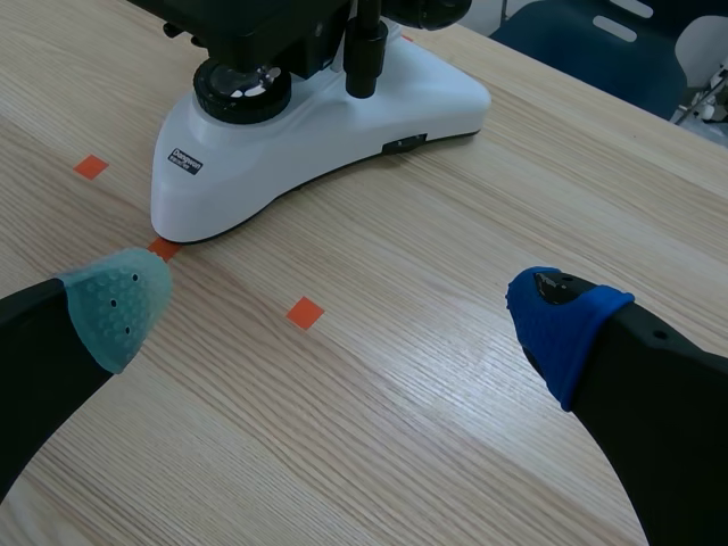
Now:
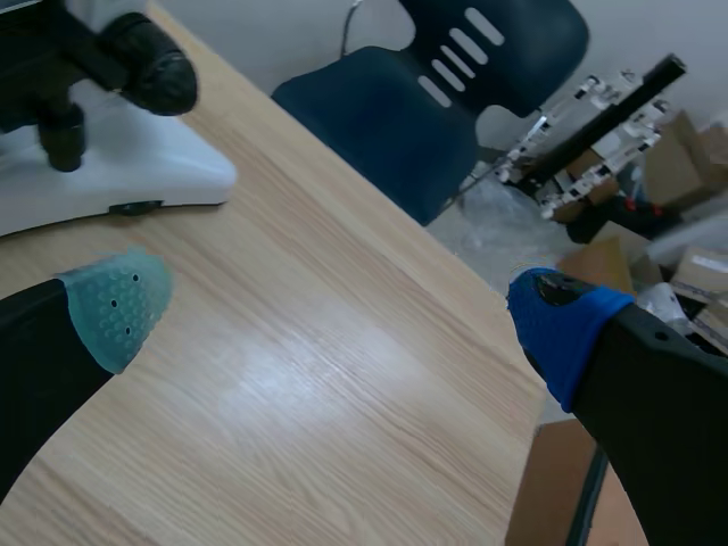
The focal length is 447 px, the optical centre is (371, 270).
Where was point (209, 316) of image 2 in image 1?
[495, 240]
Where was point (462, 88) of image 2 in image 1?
[649, 13]
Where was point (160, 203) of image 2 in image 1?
[425, 136]
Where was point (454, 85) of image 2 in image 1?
[638, 13]
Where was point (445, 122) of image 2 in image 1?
[636, 56]
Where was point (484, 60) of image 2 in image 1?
out of view
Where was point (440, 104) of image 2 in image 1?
[625, 39]
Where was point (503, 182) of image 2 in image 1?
[707, 120]
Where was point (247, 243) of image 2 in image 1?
[510, 169]
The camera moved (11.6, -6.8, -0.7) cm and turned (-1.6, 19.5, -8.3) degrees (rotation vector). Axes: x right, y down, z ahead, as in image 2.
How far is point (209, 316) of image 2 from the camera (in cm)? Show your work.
Same point in image 1: (495, 240)
Lens distortion: small
Corrected for the turn = (495, 240) rotated by (1.6, -19.5, 8.3) degrees = (344, 235)
Disparity in x = 344 - 209 = 135 px
Pixels from centre = 344 - 371 = -27 px
Depth = (focal length * move right - pixels from centre * move ahead) / disparity = (447 * 11.6 - (-27) * (-0.7)) / 135 = (5185.2 - 18.9) / 135 = 5166.3 / 135 = 38.3 cm
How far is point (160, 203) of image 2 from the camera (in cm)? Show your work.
Same point in image 1: (425, 136)
Lens distortion: small
Corrected for the turn = (425, 136) rotated by (1.6, -19.5, 8.3) degrees = (292, 119)
Disparity in x = 292 - 160 = 132 px
Pixels from centre = 292 - 371 = -79 px
Depth = (focal length * move right - pixels from centre * move ahead) / disparity = (447 * 11.6 - (-79) * (-0.7)) / 132 = (5185.2 - 55.3) / 132 = 5129.9 / 132 = 38.9 cm
